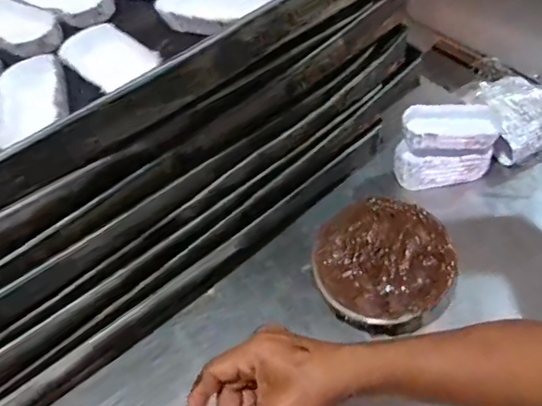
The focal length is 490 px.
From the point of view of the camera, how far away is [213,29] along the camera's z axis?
20.36 inches

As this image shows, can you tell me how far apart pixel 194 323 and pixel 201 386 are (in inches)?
11.07

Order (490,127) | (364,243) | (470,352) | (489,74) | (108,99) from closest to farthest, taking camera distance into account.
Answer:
(470,352), (108,99), (364,243), (490,127), (489,74)

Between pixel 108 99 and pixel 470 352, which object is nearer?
pixel 470 352

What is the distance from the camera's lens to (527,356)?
1.177ft

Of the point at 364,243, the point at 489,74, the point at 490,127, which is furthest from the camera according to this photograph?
the point at 489,74

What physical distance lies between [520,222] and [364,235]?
0.247 meters

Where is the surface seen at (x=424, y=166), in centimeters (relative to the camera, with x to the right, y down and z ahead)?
(22.5, -5.3, 69.1)

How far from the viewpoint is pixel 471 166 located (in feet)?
2.282

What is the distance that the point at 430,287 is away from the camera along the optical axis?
588 mm

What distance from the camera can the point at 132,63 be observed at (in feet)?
1.639

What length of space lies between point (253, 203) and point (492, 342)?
37.2cm

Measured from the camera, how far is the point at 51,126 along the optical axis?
480 millimetres

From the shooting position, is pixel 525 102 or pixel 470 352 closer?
pixel 470 352

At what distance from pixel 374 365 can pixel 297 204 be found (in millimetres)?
359

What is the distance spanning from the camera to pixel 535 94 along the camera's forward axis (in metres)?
0.699

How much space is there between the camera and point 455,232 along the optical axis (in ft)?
2.271

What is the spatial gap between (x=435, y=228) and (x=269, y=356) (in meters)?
0.330

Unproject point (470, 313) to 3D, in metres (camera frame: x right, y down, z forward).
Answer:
(0.269, 0.150, 0.637)

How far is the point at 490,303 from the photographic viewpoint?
63.8 centimetres

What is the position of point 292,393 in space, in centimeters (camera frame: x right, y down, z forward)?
(1.9, 14.3, 38.5)

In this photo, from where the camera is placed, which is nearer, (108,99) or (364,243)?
(108,99)

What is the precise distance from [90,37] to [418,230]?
44.2cm
